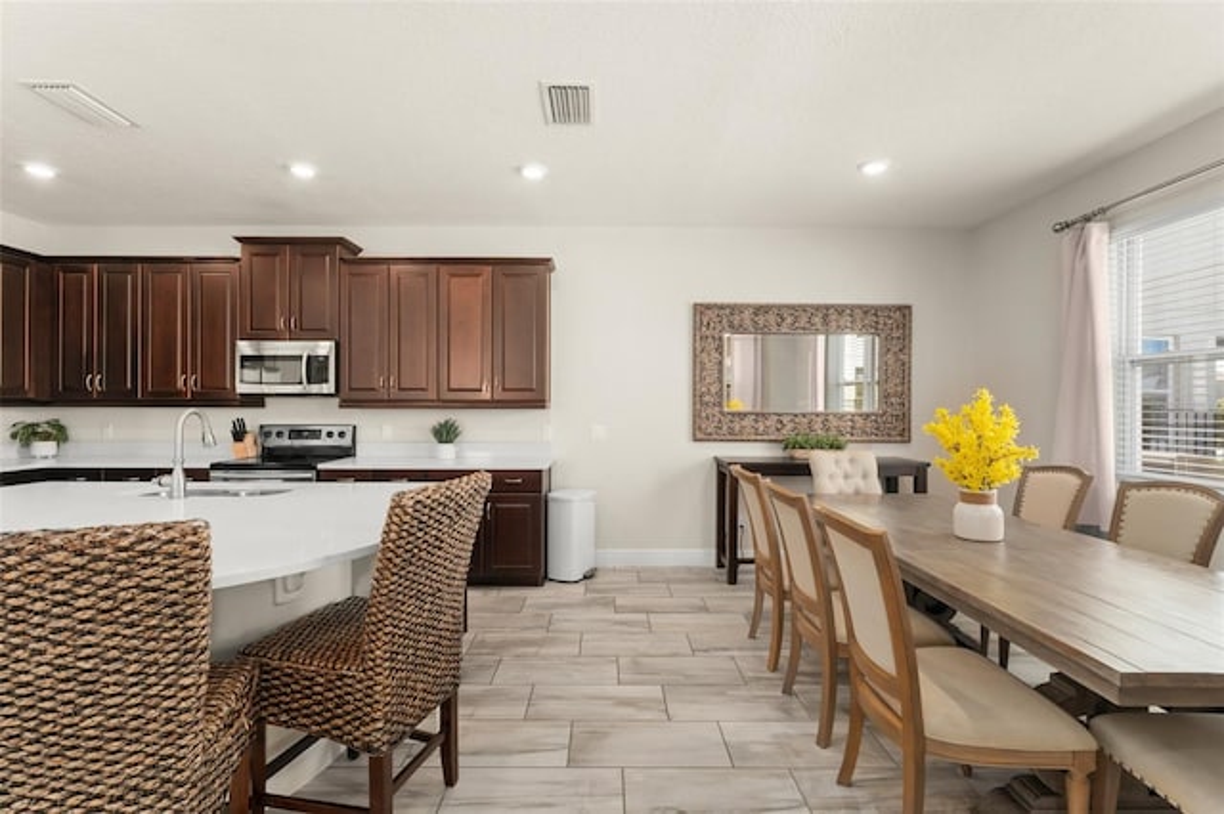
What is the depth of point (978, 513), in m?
2.36
